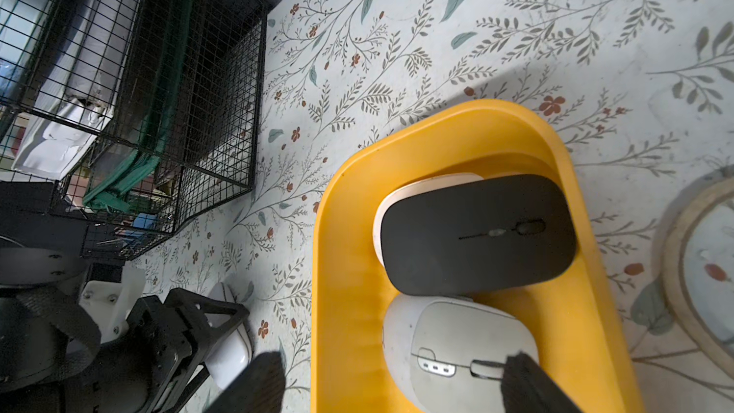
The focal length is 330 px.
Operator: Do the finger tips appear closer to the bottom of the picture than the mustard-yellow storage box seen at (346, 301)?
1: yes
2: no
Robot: 1
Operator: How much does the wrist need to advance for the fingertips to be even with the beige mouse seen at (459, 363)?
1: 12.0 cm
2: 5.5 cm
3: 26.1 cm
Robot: 2
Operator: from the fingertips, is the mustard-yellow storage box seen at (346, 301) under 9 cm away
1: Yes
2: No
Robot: 2
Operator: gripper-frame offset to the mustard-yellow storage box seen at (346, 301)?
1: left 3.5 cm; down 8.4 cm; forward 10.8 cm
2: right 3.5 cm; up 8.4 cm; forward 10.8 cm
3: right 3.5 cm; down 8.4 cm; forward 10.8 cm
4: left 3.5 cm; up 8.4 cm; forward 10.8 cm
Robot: 1
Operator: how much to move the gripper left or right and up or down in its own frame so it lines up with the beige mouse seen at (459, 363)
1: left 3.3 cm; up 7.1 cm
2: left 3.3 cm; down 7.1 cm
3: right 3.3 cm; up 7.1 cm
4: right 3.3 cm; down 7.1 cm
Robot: 4
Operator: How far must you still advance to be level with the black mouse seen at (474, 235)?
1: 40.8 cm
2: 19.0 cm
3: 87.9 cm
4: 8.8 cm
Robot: 4
